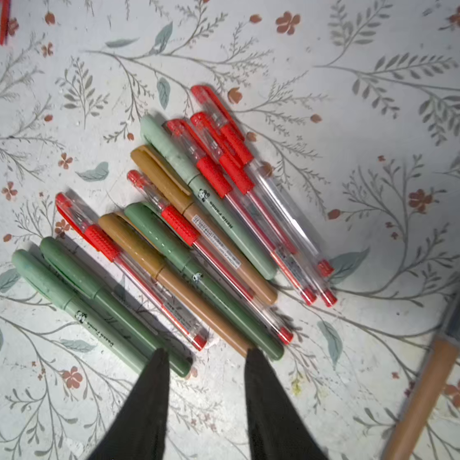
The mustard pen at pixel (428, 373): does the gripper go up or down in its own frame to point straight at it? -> Down.
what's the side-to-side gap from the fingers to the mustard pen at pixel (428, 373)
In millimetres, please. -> Right 123 millimetres.
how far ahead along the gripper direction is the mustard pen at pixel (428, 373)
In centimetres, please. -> Around 4.0 centimetres.
